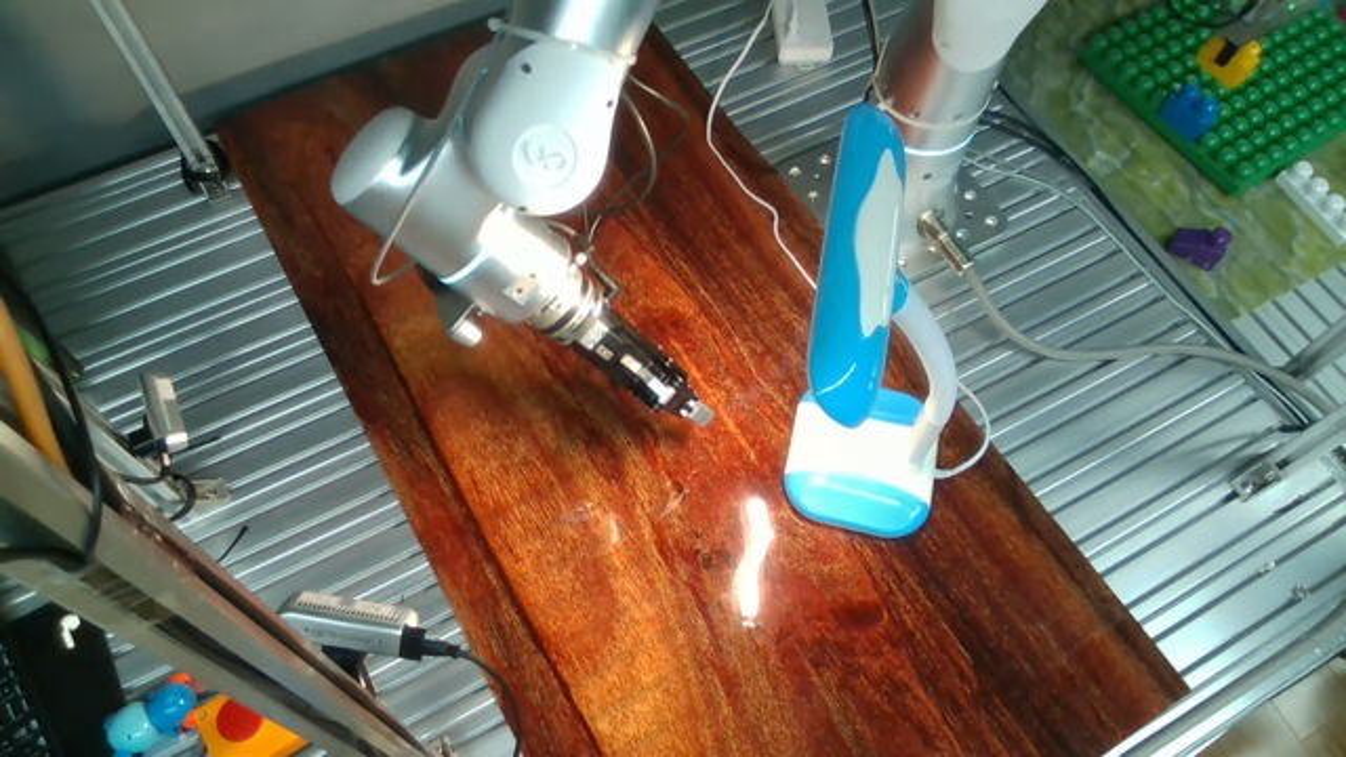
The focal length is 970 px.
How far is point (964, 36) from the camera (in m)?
0.921
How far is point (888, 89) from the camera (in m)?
1.041
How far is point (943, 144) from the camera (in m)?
1.061
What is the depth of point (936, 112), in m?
1.019
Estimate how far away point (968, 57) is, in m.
0.950
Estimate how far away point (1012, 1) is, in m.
0.891
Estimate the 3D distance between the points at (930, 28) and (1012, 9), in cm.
7.6
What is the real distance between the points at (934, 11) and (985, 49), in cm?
7.0
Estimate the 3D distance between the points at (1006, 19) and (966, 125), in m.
0.148
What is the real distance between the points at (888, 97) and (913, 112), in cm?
3.5
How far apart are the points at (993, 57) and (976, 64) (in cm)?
1.8
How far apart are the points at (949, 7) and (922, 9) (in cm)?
5.5
